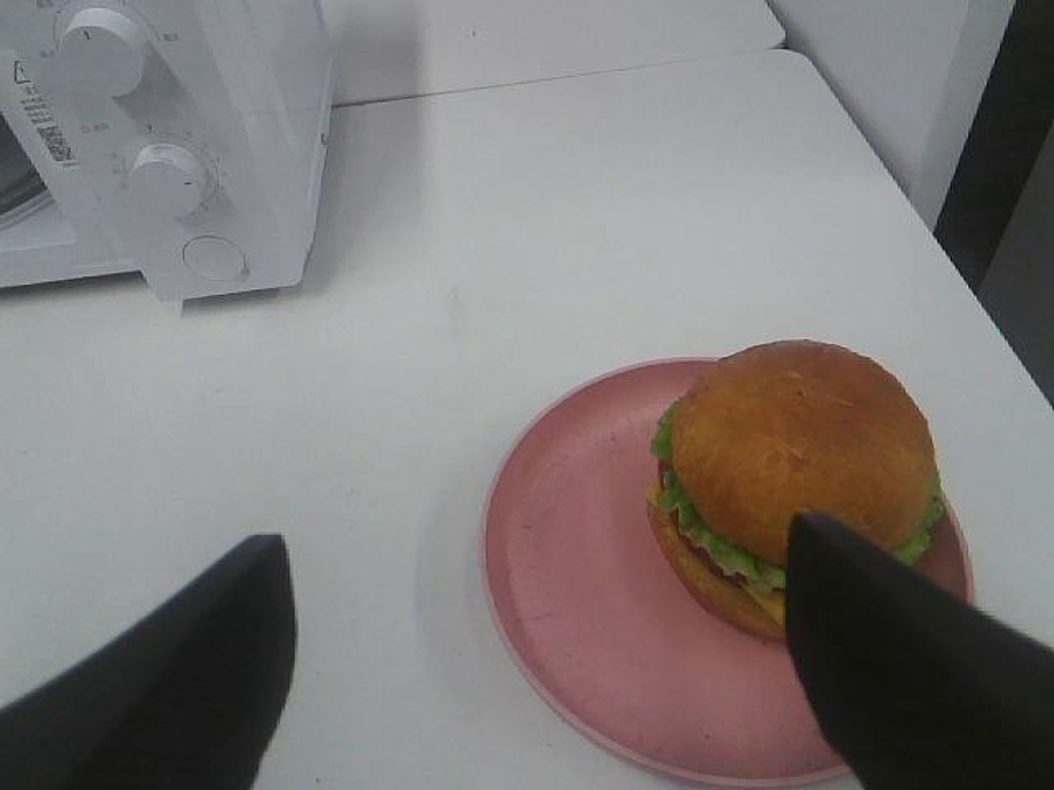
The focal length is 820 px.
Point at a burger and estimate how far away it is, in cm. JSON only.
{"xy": [796, 479], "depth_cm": 31.1}
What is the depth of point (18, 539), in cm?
43.5
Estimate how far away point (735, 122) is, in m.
0.640
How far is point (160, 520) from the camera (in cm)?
43.4
